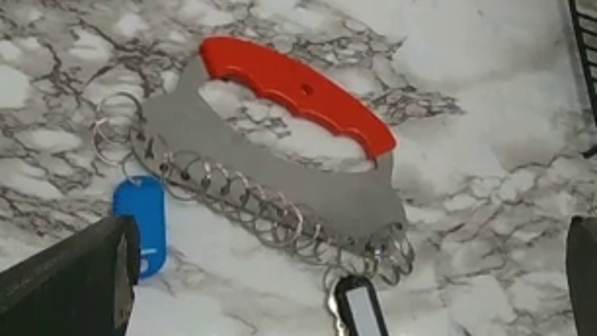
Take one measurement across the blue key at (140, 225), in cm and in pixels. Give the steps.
Physical size ~ 4.5 cm
Endpoints: (138, 178), (143, 278)
Apparent size = sqrt((143 - 138)**2 + (278 - 178)**2) = 100 px
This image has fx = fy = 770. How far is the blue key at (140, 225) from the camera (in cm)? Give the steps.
Distance from the camera = focal length * physical size / apparent size = 770 * 4.5 / 100 = 34.6 cm
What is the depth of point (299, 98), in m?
0.403
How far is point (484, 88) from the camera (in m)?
0.488
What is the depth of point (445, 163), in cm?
44.8
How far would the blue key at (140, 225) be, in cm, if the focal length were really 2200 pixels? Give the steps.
Distance from the camera = focal length * physical size / apparent size = 2200 * 4.5 / 100 = 99.0 cm
